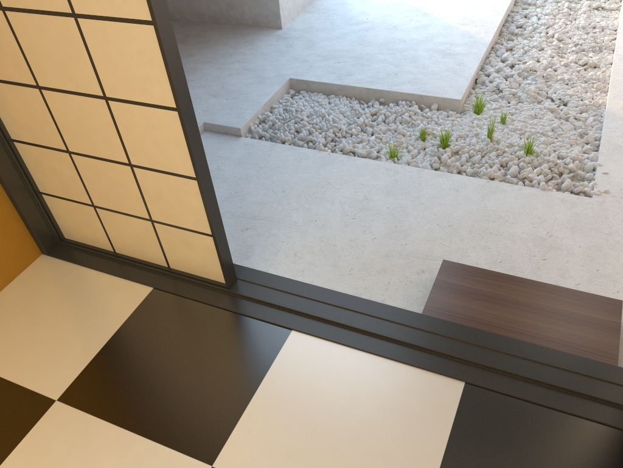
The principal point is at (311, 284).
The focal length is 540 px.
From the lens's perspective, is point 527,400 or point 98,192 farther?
point 98,192

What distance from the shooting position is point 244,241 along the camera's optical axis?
2.66 metres

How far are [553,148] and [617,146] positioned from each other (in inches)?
13.0

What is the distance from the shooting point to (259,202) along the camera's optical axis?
288cm

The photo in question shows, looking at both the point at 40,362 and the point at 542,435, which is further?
the point at 40,362

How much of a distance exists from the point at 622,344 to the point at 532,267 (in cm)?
49

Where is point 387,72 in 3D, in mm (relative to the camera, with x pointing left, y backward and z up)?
(-525, -3695, 1461)

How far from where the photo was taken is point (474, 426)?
68.1 inches

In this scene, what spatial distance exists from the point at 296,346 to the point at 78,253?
118cm

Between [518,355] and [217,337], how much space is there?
1.11 meters

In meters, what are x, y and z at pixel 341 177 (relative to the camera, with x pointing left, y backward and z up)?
(-0.17, -2.98, 0.60)

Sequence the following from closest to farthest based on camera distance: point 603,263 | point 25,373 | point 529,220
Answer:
point 25,373 < point 603,263 < point 529,220

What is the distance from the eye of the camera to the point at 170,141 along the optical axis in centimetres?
179

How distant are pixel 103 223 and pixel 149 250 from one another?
236 millimetres

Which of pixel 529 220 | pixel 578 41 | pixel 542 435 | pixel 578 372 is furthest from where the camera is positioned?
pixel 578 41

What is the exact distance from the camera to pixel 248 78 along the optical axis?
3.81 m

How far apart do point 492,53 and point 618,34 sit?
94 cm

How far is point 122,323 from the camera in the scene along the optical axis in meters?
2.17

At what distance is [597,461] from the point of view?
1620mm

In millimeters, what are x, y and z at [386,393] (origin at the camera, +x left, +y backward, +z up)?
(-258, -1842, -374)

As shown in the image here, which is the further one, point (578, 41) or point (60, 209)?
point (578, 41)

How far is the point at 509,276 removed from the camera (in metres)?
2.22

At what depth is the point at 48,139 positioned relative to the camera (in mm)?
2063
